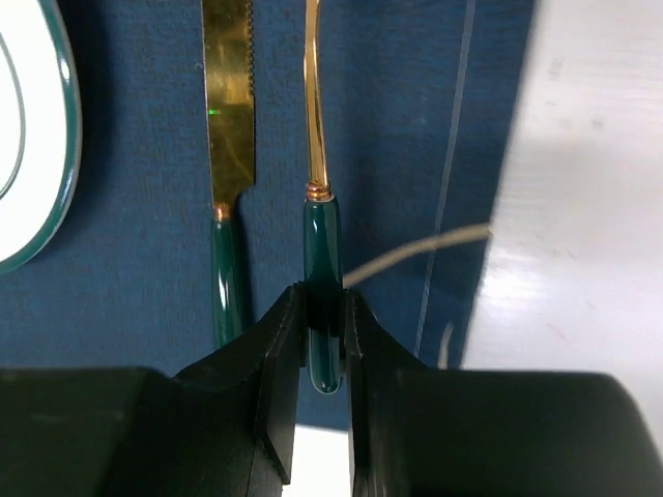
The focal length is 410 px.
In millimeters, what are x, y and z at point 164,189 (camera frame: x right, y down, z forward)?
(-70, -22, 162)

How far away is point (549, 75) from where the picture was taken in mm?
126

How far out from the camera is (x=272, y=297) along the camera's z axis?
176mm

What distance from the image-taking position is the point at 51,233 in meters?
0.161

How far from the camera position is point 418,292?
16.4cm

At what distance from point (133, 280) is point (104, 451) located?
169 millimetres

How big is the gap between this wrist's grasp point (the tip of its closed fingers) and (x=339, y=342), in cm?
1.7

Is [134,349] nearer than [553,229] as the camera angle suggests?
No

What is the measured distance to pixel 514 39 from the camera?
12.3 cm

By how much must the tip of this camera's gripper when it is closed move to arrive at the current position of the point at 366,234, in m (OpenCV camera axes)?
(0.016, -0.023, 0.008)

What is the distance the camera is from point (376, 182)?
148 millimetres

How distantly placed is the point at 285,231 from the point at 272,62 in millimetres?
61

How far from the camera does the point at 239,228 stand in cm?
16.4

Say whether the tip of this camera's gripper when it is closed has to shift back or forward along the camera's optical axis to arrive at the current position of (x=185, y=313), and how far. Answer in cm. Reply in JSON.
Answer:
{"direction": "forward", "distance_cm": 3.6}

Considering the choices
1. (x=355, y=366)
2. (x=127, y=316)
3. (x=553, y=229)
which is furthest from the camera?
(x=127, y=316)

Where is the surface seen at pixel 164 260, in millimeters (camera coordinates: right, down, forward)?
(-77, 6, 176)

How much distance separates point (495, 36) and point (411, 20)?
2.6 cm

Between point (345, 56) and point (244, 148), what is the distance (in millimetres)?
48

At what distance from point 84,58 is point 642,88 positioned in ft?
0.615

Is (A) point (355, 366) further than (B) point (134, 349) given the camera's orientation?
No

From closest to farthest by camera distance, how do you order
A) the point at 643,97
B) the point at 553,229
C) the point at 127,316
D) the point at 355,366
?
the point at 355,366, the point at 643,97, the point at 553,229, the point at 127,316

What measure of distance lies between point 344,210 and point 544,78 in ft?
0.259

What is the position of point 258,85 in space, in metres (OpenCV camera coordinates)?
(-0.028, -0.055, 0.140)

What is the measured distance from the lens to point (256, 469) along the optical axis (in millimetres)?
69

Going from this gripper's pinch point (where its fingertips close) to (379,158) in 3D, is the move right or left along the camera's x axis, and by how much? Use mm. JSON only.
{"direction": "right", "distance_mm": 20}

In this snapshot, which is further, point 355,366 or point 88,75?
point 88,75

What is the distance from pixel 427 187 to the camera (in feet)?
0.479
